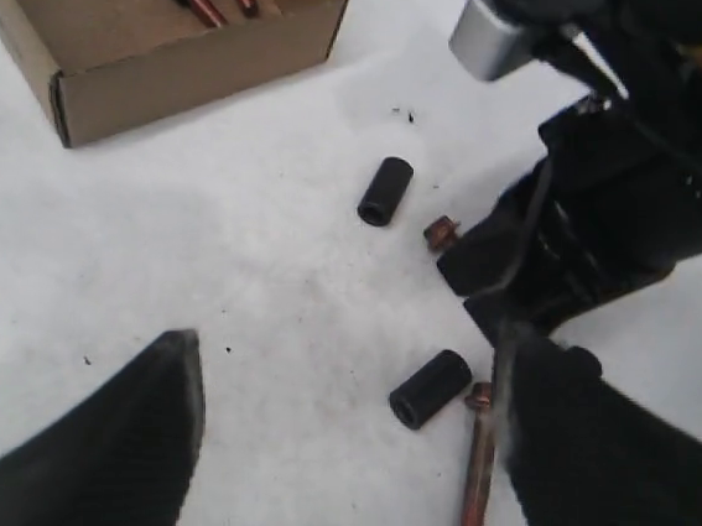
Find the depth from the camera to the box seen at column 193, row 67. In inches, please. about 10.9 in
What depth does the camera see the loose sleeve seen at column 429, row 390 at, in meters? about 0.245 m
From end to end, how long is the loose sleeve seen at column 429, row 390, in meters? about 0.036 m
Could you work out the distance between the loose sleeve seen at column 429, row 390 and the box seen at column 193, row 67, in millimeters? about 173 mm
